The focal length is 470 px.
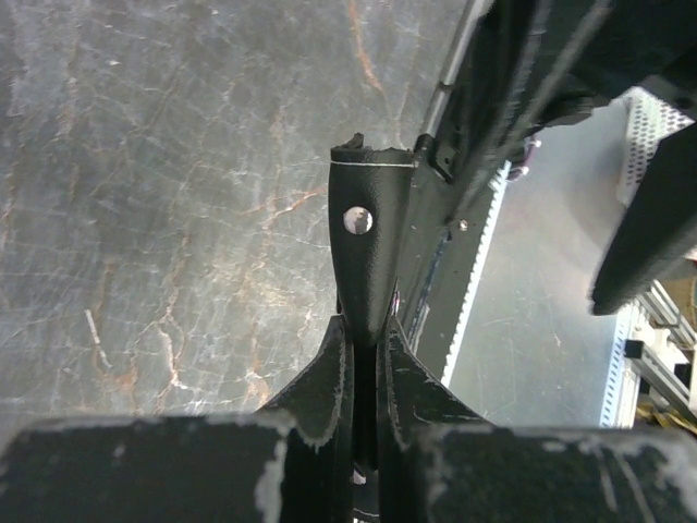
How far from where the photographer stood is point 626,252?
152 mm

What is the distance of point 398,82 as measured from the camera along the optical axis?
0.417m

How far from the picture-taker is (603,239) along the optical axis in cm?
66.8

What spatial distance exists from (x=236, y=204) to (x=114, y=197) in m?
0.074

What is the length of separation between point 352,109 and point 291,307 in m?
0.168

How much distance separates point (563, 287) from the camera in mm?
587

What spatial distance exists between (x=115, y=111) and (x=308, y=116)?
0.439ft

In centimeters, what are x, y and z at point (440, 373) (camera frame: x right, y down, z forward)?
(8.6, 10.4, 43.4)

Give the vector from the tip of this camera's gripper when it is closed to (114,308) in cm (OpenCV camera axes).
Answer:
(-13.7, 0.8, 12.1)

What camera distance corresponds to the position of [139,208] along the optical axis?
0.280 meters

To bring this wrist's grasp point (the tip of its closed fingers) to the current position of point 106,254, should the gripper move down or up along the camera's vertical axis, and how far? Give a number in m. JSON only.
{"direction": "up", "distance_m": 0.023}

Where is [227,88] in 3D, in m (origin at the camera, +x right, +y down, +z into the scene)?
(-0.080, -0.115, 0.316)

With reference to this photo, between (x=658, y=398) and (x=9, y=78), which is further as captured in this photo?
(x=658, y=398)

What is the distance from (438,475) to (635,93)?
92.1cm

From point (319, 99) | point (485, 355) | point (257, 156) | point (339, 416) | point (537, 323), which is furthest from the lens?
point (537, 323)

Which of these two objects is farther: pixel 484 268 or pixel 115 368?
pixel 484 268

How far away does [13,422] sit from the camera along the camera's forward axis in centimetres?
24.0

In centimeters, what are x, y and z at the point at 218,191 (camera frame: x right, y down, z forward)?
(-8.4, -4.6, 31.0)

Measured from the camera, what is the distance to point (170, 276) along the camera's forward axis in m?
0.290

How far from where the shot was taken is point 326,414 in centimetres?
7.4

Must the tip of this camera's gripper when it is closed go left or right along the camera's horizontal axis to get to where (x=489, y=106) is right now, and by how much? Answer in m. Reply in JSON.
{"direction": "right", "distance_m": 0.037}

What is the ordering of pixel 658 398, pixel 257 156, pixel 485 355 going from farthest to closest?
pixel 658 398, pixel 485 355, pixel 257 156

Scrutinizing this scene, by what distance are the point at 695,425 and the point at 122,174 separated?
1.106m

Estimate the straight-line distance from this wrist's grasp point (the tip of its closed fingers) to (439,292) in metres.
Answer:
0.298

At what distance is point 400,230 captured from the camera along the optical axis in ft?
0.372

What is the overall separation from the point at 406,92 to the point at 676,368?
78.7 centimetres
